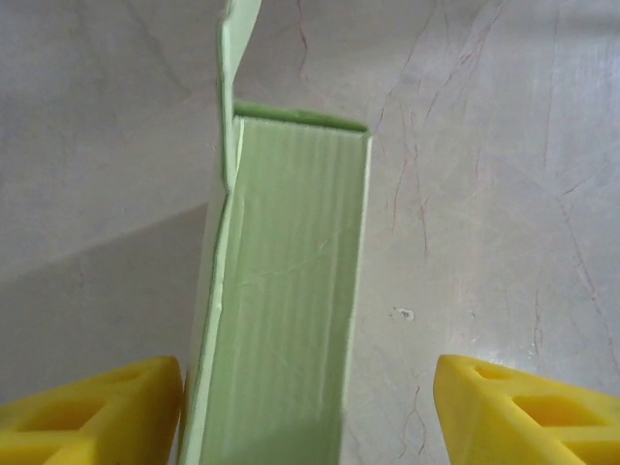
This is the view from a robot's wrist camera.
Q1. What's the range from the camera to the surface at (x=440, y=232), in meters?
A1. Around 0.203 meters

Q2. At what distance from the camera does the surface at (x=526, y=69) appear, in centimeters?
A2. Around 21.5 centimeters

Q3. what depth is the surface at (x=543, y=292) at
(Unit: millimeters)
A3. Around 202 millimeters

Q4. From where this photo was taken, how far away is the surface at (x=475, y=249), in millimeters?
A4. Around 202 millimeters

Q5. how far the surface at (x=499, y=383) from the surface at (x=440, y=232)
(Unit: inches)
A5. Around 5.4 inches

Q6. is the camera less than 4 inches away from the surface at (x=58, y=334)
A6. No

